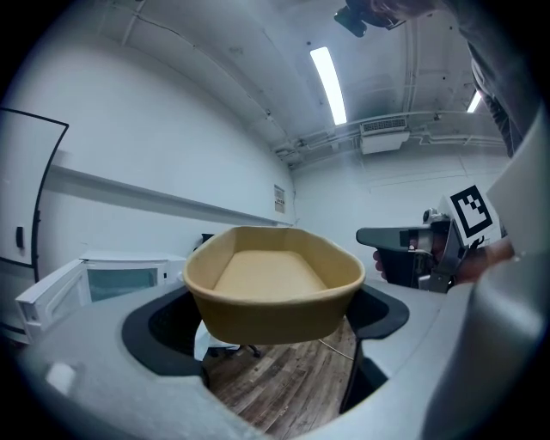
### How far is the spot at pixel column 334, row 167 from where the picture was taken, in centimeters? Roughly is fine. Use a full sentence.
The camera is separated from the spot at pixel column 334, row 167 by 280 cm.

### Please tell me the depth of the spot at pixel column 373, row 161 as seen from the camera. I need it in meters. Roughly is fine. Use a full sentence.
From the lens, the spot at pixel column 373, row 161 is about 2.33 m away.

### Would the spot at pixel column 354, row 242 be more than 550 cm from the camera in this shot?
no

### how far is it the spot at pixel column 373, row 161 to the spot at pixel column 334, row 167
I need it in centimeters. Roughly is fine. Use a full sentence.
A string stretched from the spot at pixel column 373, row 161 to the spot at pixel column 334, row 167 would measure 90 cm.

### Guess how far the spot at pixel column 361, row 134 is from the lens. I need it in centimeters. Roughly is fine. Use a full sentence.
Looking through the camera, the spot at pixel column 361, row 134 is about 195 cm away.

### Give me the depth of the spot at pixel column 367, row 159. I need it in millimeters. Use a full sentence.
The distance between the lens and the spot at pixel column 367, row 159 is 2406 mm.

